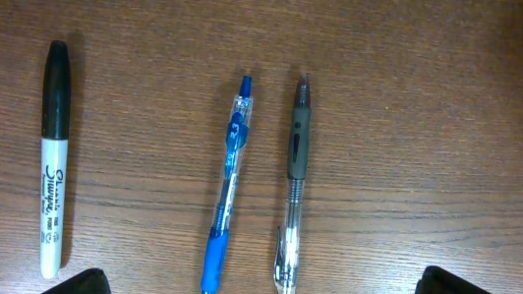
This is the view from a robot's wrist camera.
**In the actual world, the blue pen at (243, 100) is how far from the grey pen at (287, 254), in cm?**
I'd say 9.3 centimeters.

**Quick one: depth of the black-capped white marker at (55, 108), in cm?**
That's 16.6 centimeters.

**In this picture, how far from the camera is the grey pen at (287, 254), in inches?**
7.6 inches or so.

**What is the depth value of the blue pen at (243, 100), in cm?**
17.1 centimeters.

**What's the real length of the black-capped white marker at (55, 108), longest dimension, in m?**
I'd say 0.135 meters.

